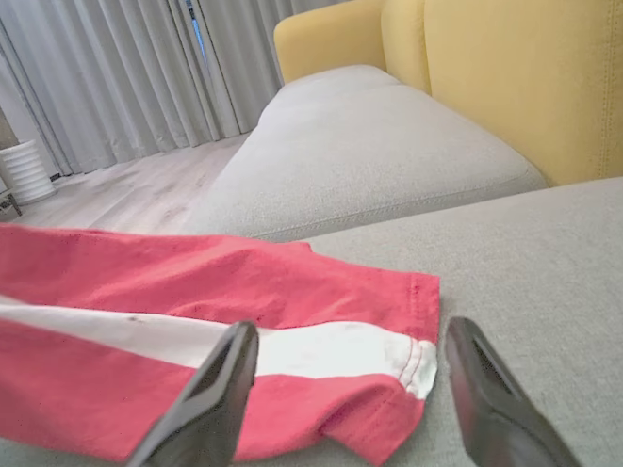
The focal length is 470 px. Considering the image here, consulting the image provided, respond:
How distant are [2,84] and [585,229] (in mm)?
4214

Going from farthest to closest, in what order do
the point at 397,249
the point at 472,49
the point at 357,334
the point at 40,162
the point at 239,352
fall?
1. the point at 40,162
2. the point at 472,49
3. the point at 397,249
4. the point at 357,334
5. the point at 239,352

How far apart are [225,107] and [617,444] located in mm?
3810

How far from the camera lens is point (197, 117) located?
3784 millimetres

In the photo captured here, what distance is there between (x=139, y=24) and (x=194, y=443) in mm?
3996

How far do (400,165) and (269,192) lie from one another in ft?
0.658

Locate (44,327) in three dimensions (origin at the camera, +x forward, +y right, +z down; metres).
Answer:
(0.248, -0.140, 0.049)

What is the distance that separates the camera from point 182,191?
2501mm

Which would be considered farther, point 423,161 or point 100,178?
point 100,178

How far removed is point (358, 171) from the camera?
70.5cm

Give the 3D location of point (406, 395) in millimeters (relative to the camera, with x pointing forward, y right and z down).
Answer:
(208, 44, 76)

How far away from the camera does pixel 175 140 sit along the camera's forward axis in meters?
3.841

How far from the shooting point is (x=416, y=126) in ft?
2.915

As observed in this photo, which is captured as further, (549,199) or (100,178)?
(100,178)

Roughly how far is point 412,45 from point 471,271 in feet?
5.009

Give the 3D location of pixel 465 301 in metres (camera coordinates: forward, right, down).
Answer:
(0.289, 0.098, 0.043)

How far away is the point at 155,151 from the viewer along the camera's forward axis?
3.887 meters

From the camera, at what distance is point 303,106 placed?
4.766 feet

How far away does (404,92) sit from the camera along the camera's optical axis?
4.466 ft

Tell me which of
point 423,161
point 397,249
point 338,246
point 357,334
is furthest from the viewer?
point 423,161

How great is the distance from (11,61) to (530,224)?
424.0 cm

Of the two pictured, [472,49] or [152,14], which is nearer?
[472,49]

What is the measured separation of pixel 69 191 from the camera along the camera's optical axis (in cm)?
333.3
